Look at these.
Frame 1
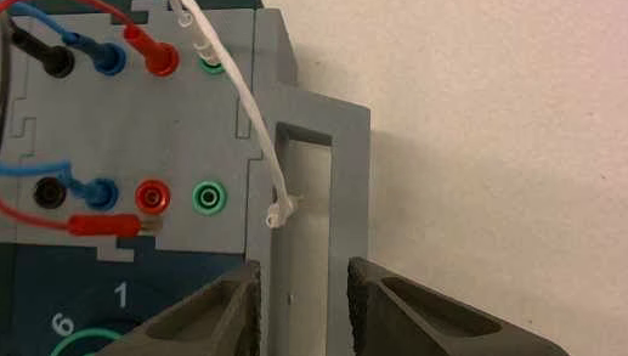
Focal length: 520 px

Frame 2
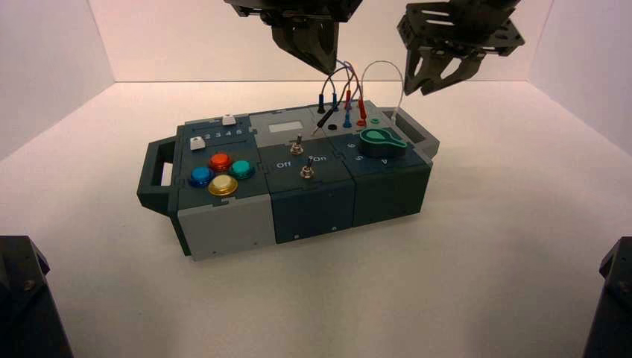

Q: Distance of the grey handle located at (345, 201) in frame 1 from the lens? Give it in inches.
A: Roughly 7.9 inches
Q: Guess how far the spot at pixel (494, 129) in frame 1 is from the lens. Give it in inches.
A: Roughly 11.2 inches
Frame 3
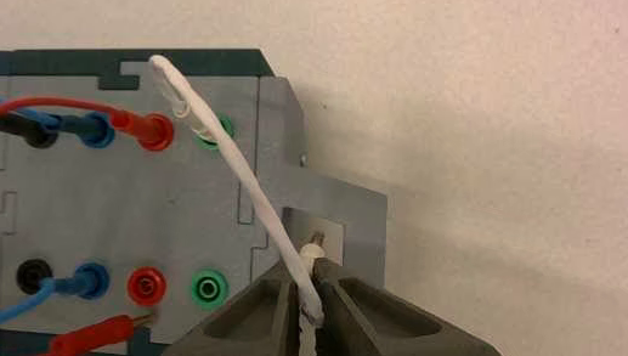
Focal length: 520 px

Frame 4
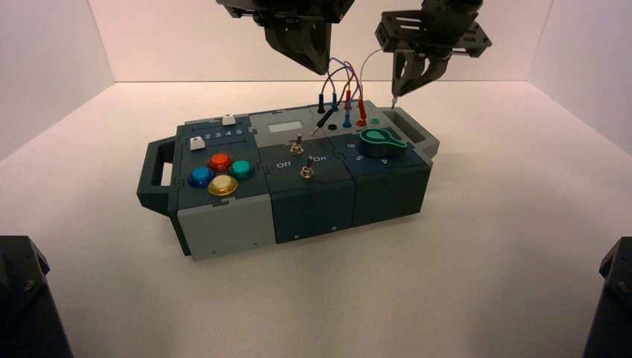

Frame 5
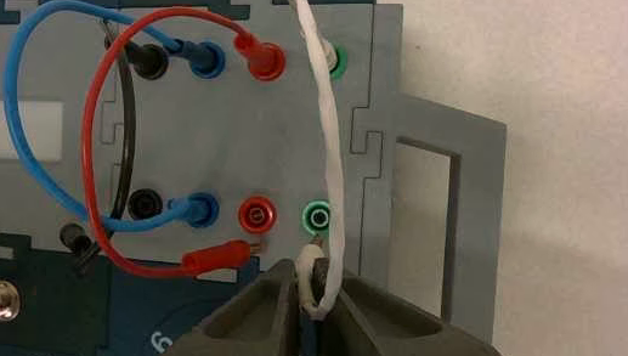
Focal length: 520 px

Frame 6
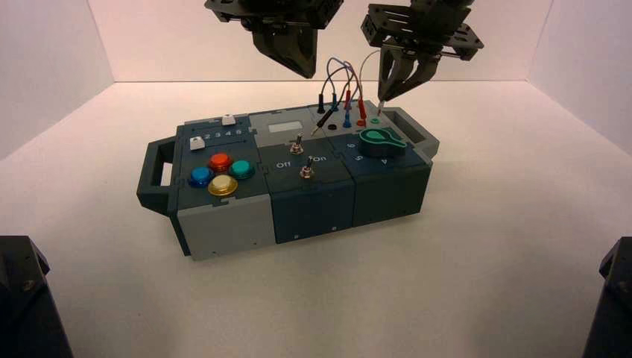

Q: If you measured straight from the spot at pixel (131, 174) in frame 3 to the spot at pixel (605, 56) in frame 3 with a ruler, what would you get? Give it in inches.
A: Roughly 9.1 inches
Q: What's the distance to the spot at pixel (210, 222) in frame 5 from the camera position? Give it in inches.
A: Roughly 7.6 inches
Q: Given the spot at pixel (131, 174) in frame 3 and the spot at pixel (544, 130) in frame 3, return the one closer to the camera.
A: The spot at pixel (131, 174) in frame 3
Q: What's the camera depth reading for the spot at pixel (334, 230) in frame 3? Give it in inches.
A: Roughly 7.7 inches
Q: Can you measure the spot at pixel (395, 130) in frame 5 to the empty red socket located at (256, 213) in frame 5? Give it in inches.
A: Roughly 2.3 inches
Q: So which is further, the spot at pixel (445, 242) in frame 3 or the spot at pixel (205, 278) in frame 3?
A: The spot at pixel (445, 242) in frame 3
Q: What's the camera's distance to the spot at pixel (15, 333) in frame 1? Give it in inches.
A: Roughly 8.1 inches
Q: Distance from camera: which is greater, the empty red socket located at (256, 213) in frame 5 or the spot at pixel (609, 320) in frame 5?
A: The spot at pixel (609, 320) in frame 5
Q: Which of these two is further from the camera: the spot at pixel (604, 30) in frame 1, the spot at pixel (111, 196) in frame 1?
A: The spot at pixel (604, 30) in frame 1
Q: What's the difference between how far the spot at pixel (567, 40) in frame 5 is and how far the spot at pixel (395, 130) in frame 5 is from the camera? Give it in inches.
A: Roughly 2.9 inches
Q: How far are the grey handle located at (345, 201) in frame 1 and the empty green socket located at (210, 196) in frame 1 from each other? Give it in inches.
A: Roughly 2.1 inches
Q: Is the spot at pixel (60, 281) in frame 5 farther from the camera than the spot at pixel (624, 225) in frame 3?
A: No
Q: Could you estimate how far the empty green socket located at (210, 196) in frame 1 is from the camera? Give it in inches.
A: Roughly 8.0 inches
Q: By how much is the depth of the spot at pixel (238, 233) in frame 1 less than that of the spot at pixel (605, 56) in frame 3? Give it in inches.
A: 2.4 inches
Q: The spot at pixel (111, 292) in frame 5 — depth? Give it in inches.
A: Roughly 8.0 inches
